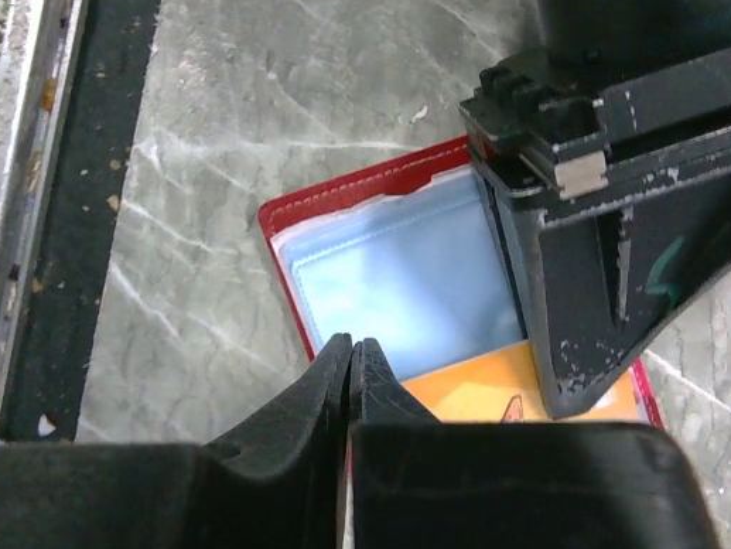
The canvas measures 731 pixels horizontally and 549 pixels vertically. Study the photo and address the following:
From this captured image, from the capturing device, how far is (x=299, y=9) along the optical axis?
179 mm

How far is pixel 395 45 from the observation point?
0.180m

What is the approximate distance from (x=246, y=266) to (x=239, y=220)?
0.61 inches

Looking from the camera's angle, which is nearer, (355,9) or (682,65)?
(682,65)

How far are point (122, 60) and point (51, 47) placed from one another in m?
0.021

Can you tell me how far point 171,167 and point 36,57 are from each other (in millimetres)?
56

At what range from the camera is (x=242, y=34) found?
17.9 centimetres

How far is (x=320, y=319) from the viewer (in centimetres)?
17.3

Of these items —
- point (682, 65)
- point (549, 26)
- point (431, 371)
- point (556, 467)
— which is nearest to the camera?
point (556, 467)

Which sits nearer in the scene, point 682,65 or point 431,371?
point 682,65

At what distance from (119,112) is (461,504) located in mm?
200

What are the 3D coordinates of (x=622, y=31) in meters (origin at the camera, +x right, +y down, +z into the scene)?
(0.051, -0.048, 0.109)

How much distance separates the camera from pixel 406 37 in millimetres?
180

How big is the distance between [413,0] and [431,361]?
116 mm

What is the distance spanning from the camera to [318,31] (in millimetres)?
179

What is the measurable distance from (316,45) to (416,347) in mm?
102

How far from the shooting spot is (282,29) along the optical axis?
0.179 m

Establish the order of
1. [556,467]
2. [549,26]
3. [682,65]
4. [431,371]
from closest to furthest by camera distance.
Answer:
1. [556,467]
2. [682,65]
3. [549,26]
4. [431,371]

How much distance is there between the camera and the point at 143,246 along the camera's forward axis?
18.2 centimetres

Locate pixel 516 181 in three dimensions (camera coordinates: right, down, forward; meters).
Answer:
(0.033, -0.020, 0.120)

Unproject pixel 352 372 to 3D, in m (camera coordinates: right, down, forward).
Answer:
(-0.003, 0.020, 0.115)

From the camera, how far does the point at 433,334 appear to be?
173 mm

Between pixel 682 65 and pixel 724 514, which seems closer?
pixel 682 65
